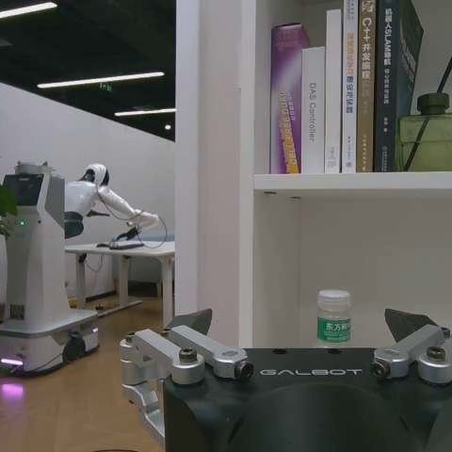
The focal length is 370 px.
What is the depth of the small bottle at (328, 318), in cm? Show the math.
Physical size ≈ 3.8 cm
Opposite edges: (317, 318), (349, 318)
Size in the image = 349 − 317 = 32 px
Distance from the camera = focal length × physical size / size in the image = 370 × 3.8 / 32 = 43.9 cm
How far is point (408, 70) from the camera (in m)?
0.55
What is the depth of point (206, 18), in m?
0.71
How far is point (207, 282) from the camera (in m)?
0.73
